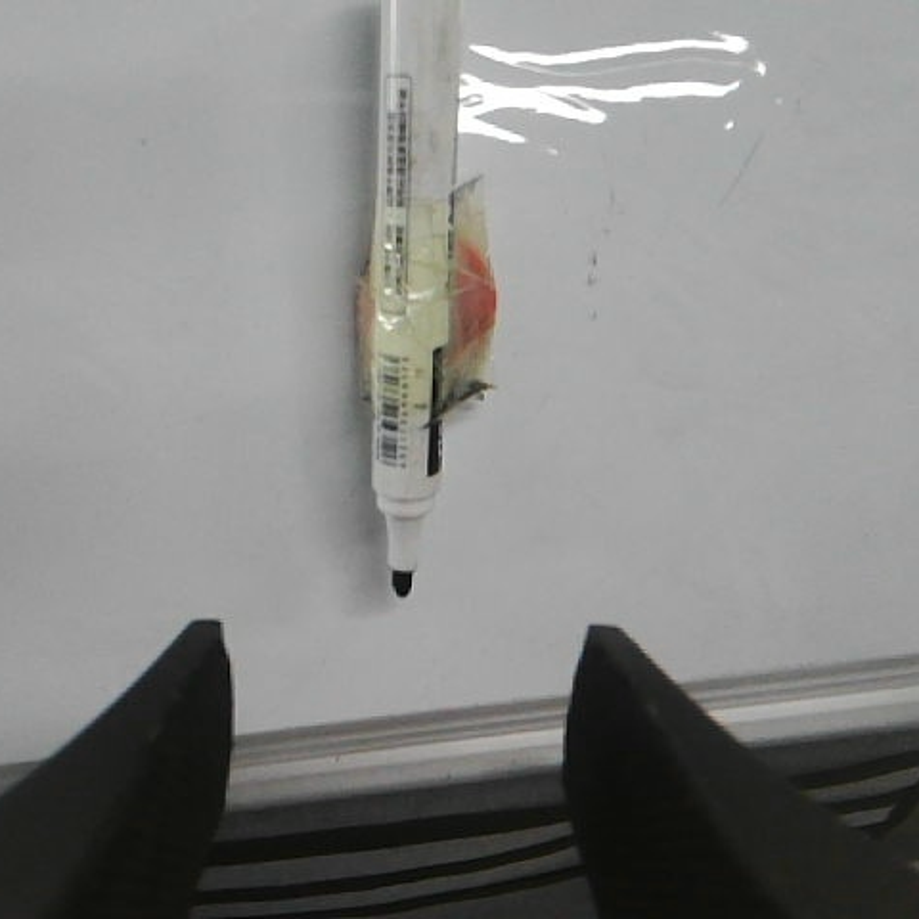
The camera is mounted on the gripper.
To point right at the marker @ column 422, row 29, I need to shift 0.2 inches to the right and 3.1 inches up.
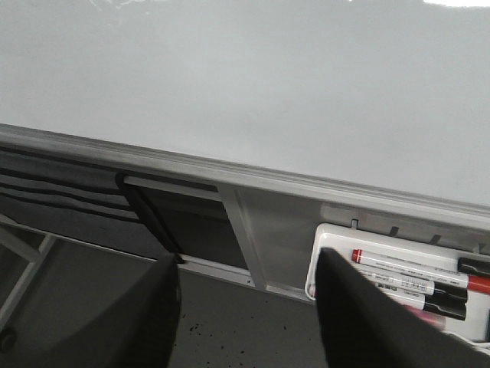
To point right at the marker @ column 478, row 284, I need to shift 9.0 inches to the right and 6.3 inches down.
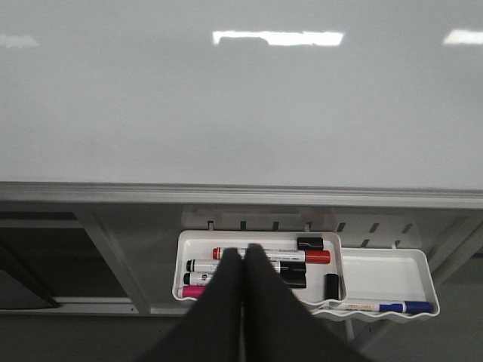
To point right at the marker @ column 349, row 305, I need to shift 4.9 inches to the right and 8.7 inches down.
